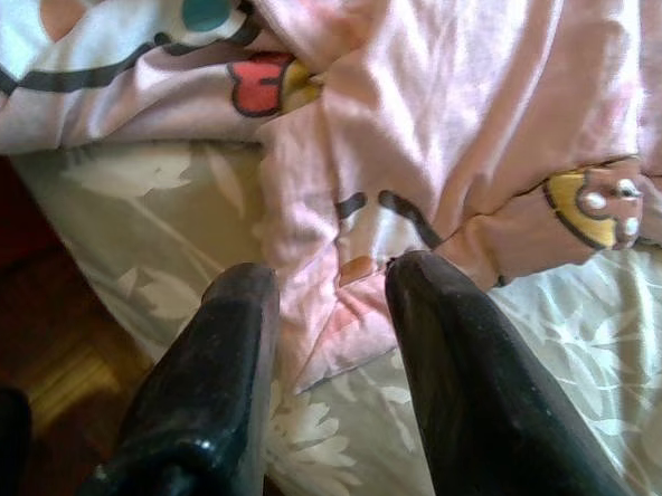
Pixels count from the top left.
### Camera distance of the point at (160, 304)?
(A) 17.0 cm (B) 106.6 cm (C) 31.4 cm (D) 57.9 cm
(C) 31.4 cm

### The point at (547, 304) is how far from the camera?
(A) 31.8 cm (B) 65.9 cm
(A) 31.8 cm

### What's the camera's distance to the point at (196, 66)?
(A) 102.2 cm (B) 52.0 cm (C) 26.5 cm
(C) 26.5 cm

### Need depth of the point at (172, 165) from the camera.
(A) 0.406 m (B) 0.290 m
(B) 0.290 m

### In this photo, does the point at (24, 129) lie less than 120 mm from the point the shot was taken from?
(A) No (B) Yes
(A) No

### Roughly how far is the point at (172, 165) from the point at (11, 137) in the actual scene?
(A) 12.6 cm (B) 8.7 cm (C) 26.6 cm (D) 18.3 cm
(B) 8.7 cm

